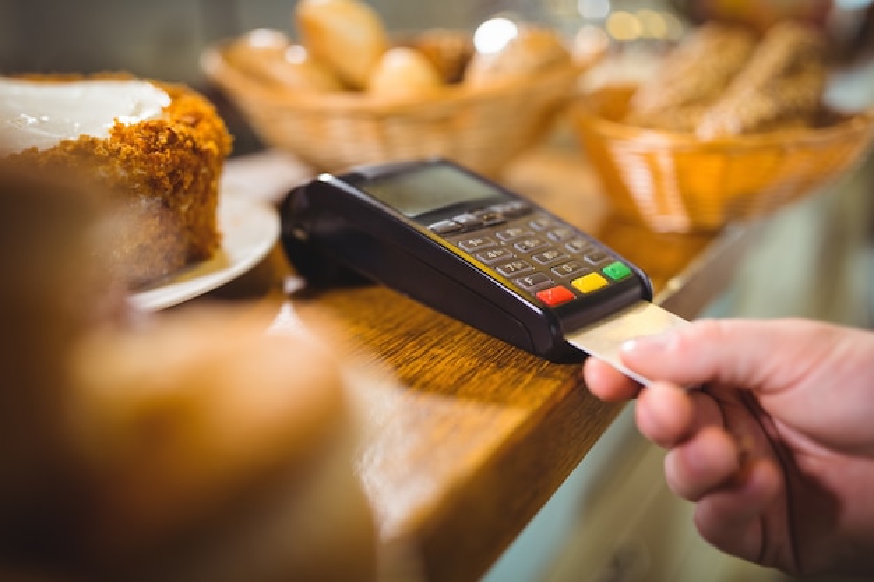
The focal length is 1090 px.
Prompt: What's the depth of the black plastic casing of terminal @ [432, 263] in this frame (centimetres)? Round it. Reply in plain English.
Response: Looking through the camera, the black plastic casing of terminal @ [432, 263] is about 52 cm away.

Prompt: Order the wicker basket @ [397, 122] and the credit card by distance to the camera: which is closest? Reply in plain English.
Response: Comparing how far the wicker basket @ [397, 122] and the credit card are from the camera, the nearer is the credit card.

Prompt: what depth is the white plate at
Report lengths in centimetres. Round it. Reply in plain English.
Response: Measured from the camera, the white plate is 56 cm away.

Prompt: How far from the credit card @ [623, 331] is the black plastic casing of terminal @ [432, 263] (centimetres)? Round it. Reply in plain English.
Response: The direct distance between the black plastic casing of terminal @ [432, 263] and the credit card @ [623, 331] works out to 10 cm.

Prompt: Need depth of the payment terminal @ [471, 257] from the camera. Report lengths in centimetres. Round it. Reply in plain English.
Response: The camera sees the payment terminal @ [471, 257] at a depth of 50 cm.

